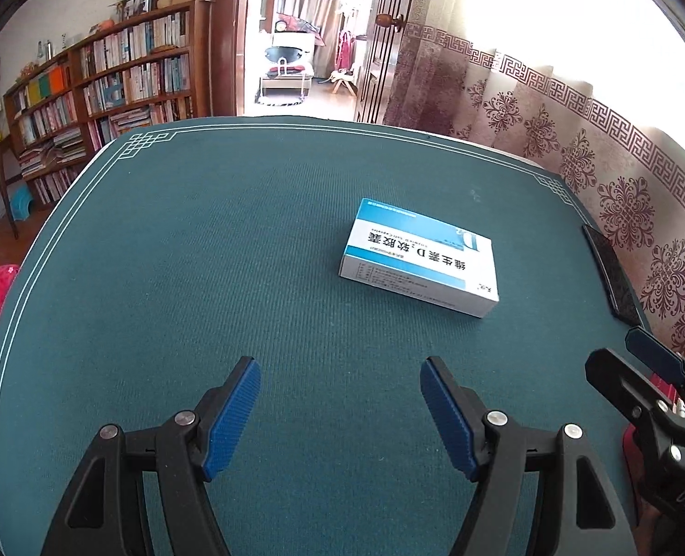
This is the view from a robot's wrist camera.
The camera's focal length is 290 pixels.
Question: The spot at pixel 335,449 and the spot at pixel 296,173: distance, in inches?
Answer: 9.3in

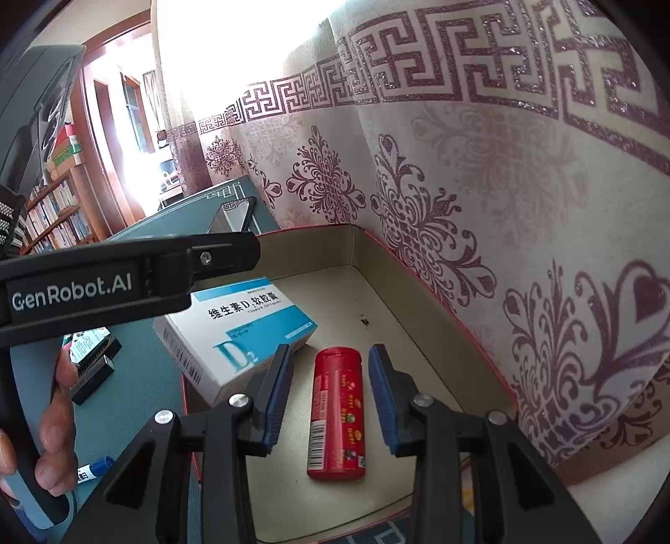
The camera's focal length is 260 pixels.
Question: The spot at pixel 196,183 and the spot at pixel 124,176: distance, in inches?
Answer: 77.2in

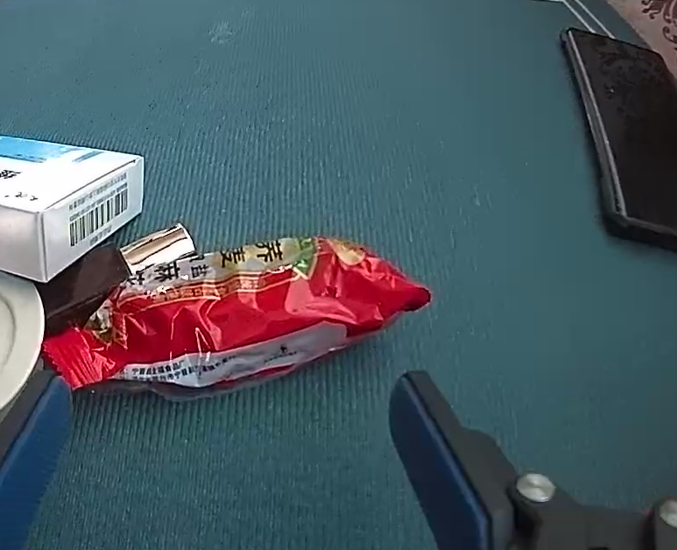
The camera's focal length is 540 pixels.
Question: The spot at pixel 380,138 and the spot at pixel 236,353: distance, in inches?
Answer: 4.9in

